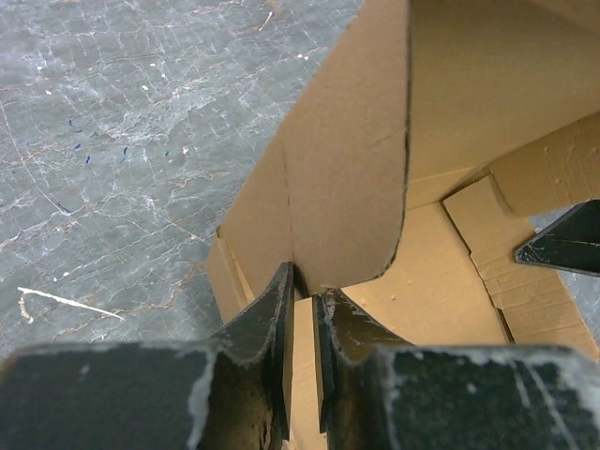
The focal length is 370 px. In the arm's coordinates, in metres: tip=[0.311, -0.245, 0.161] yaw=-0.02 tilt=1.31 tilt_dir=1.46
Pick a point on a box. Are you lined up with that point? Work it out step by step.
Box: pixel (448, 196)
Spot straight below the gripper: (299, 271)
Error right in the image ≈ 0.191 m
Error up in the image ≈ 0.128 m
Image right, in the arm's axes = (cos(yaw), sin(yaw)) = (cos(-0.02), sin(-0.02)) = (1.000, -0.020)
Image up, in the arm's axes = (-sin(yaw), cos(yaw)) = (0.020, 1.000)
Move = error right × image right + error up × image up = 0.191 × (1.000, -0.020) + 0.128 × (0.020, 1.000) = (0.194, 0.124) m
Goal = tip + move = (0.311, -0.245) + (0.194, 0.124) = (0.505, -0.121) m
Distance to move = √(0.194² + 0.124²) = 0.230 m
Lined up (within 0.02 m)? 0.230 ≥ 0.02, so no
